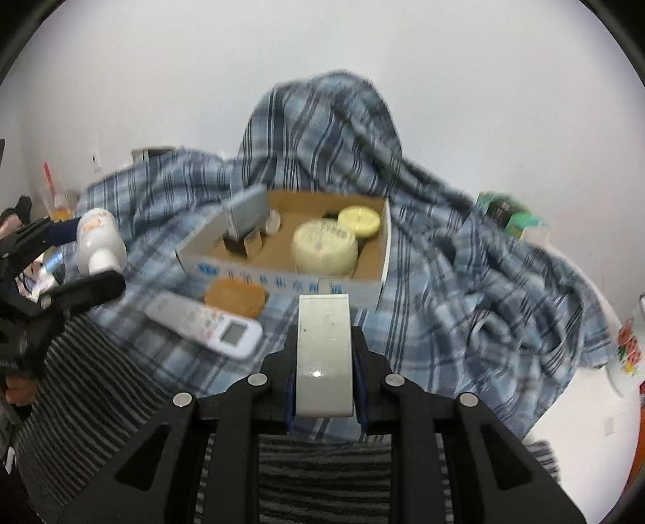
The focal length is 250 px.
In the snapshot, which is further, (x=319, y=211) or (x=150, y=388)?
(x=319, y=211)

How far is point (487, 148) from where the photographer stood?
0.377 meters

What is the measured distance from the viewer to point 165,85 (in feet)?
1.349

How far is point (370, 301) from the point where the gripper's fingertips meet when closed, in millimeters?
115

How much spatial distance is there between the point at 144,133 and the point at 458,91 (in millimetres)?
809

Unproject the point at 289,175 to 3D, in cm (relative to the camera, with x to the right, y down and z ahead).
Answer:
(-5.1, -15.0, 37.5)

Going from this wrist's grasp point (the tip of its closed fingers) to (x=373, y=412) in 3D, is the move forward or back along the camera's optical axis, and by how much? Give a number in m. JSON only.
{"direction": "back", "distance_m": 0.063}

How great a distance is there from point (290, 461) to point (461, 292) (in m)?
0.246

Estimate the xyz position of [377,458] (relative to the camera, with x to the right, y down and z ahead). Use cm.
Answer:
(3.3, 11.1, 11.2)

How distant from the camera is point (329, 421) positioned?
16.1 cm

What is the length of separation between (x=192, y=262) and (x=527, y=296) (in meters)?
0.374

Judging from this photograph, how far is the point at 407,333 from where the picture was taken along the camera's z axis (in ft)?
0.727

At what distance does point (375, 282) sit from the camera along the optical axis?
21.8 centimetres

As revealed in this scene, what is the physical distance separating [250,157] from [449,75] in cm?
40.1

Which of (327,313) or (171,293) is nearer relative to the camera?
(327,313)

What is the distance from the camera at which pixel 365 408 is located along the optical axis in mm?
68

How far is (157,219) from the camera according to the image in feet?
1.212

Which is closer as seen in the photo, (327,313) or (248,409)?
(248,409)

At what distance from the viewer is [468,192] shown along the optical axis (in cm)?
45.0

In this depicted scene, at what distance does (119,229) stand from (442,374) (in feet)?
1.718

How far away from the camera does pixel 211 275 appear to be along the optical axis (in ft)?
0.881

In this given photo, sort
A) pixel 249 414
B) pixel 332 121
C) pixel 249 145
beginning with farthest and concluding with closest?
1. pixel 249 145
2. pixel 332 121
3. pixel 249 414

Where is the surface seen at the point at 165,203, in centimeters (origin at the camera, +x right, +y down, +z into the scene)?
(-30.4, -12.8, 40.1)

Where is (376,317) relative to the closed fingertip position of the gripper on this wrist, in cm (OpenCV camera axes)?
(5.3, 1.1, 11.0)

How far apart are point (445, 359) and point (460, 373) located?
0.75 inches

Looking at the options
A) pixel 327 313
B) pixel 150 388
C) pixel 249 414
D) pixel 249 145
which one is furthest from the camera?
pixel 249 145

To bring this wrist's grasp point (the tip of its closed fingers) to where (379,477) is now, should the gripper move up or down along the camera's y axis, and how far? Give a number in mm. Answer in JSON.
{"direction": "down", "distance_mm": 82}
